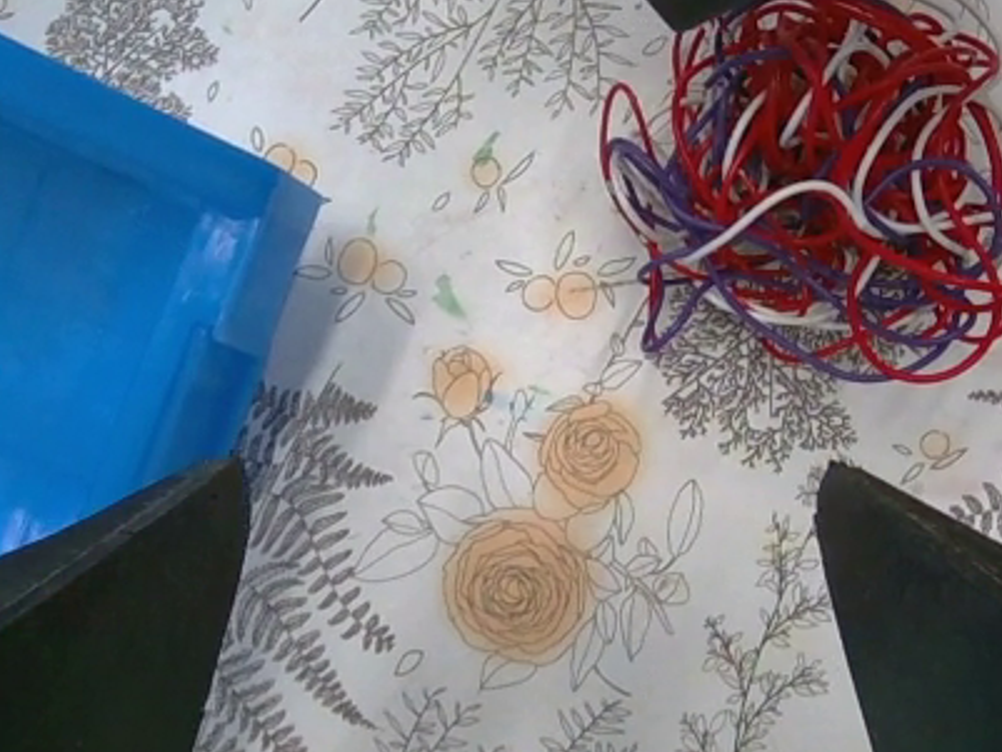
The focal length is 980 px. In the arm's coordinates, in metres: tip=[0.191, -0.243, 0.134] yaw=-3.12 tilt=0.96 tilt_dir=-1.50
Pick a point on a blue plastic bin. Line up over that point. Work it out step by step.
Blue plastic bin: at (26, 278)
Spot straight below the gripper: (567, 472)
Gap right in the picture ~ -0.154 m
Gap up in the picture ~ 0.053 m
Picture right, in the arm's axes = (cos(yaw), sin(yaw)) = (cos(-3.12), sin(-3.12)) = (-1.000, -0.022)
Picture up, in the arm's axes = (-sin(yaw), cos(yaw)) = (0.022, -1.000)
Move = gap right * picture right + gap up * picture up = -0.154 * (-1.000, -0.022) + 0.053 * (0.022, -1.000) = (0.155, -0.050) m
Target = tip + move = (0.191, -0.243) + (0.155, -0.050) = (0.346, -0.293) m
Distance to move = sqrt(0.155**2 + (-0.050)**2) = 0.163 m
Lined up before moving (within 0.02 m)? 0.163 >= 0.02, so no
